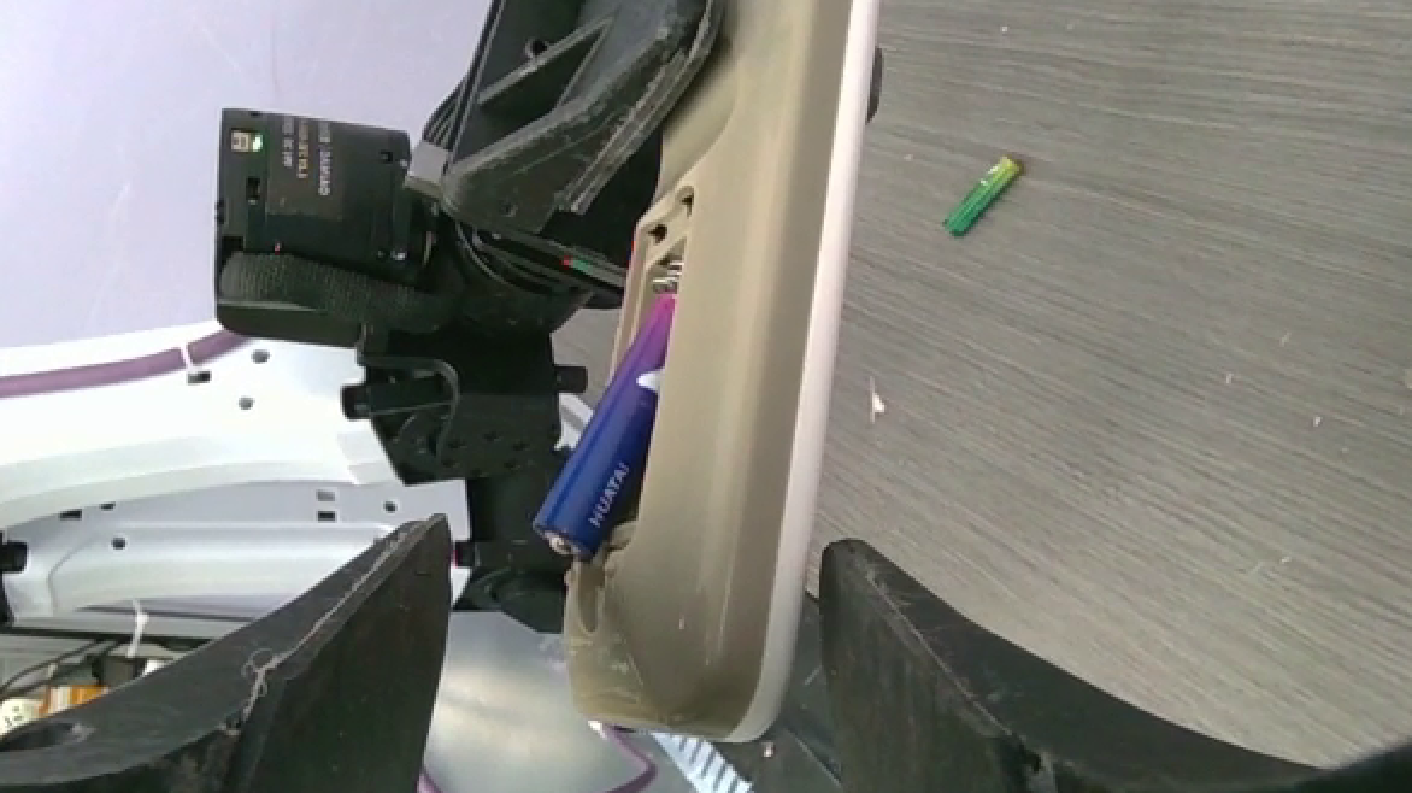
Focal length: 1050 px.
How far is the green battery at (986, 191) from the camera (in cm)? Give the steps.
Actual size ≈ 4.3 cm
Endpoints: (950, 232), (1016, 159)
Apparent size = sqrt((1016 - 950)^2 + (232 - 159)^2) = 98 px
Distance = focal length * actual size / apparent size = 1050 * 4.3 / 98 = 46.1 cm
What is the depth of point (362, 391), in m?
0.357
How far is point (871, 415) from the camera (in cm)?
51.6
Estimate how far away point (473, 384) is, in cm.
34.7
